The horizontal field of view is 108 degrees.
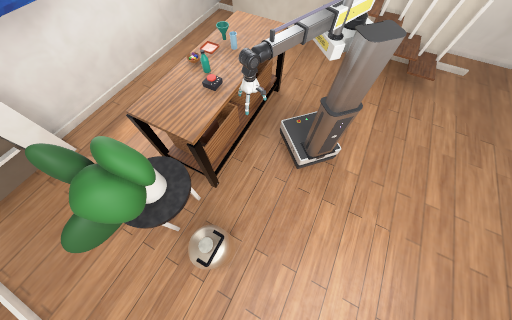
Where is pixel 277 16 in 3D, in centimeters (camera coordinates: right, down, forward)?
(38.9, -259.9, 341.4)

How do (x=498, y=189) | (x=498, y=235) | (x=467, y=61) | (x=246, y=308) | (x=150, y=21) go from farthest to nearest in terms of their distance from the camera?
(x=467, y=61)
(x=150, y=21)
(x=498, y=189)
(x=498, y=235)
(x=246, y=308)

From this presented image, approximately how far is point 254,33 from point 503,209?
10.399 feet

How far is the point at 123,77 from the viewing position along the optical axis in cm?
288.4

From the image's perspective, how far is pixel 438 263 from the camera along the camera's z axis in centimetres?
173.5

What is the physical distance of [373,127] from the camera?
8.095 feet

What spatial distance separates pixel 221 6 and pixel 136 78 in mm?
2395

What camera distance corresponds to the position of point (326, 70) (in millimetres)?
2996

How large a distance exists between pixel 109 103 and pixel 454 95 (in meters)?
4.95

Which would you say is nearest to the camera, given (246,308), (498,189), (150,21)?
(246,308)

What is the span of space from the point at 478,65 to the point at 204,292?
5.08 metres

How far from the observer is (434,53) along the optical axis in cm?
281.5

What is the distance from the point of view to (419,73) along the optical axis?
261.1 cm

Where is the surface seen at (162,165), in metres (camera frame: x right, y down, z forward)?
(-0.747, 0.044, 1.506)

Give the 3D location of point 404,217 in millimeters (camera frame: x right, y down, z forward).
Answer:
(1519, 588, 1928)

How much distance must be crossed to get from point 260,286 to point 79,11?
11.482 ft

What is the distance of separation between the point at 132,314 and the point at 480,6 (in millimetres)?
4918

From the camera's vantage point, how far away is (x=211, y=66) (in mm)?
1679

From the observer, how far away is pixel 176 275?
1683mm

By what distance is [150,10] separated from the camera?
2836 mm

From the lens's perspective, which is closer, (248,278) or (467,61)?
(248,278)

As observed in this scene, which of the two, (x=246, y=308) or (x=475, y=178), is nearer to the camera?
(x=246, y=308)
